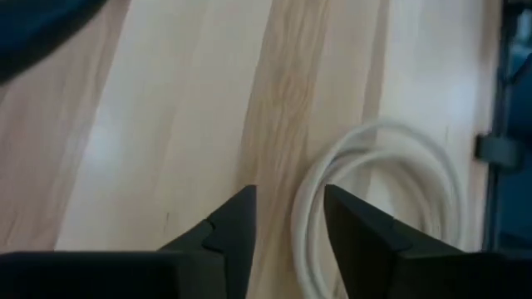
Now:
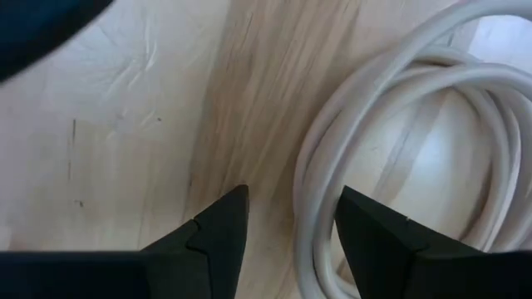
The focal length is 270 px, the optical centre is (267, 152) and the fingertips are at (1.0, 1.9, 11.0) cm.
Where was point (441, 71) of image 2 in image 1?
[362, 154]
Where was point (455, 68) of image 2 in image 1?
[368, 155]
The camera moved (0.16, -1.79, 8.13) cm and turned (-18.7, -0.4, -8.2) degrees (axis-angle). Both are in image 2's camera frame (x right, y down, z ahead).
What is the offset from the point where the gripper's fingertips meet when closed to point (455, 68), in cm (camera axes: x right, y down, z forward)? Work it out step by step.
Same point in image 1: (368, 155)
Lens distortion: small
With the camera's turn undone = (368, 155) rotated by (18.7, 0.4, 8.2) degrees = (379, 80)
Parallax in x = 379 − 455 = -76 px
Pixels from centre = 379 − 267 = 112 px
Depth = (focal length × move right − pixels from centre × move ahead) ÷ parallax = (270 × 0.16 − 112 × 8.13) ÷ (-76) = (43.2 − 910.56) ÷ (-76) = -867.36 ÷ (-76) = 11.4 cm
Right of the camera = (x − centre x) × depth ÷ focal length = (455 − 267) × 11.4 ÷ 270 = 7.9 cm
Down from the camera = (y − centre y) × depth ÷ focal length = (68 − 152) × 11.4 ÷ 270 = -3.5 cm
From the fingertips = (right, down, depth) − fingertips = (7.9, -3.5, 11.4) − (1.0, 1.9, 11.0) = (6.9, -5.4, 0.4) cm
Between the fingers? no
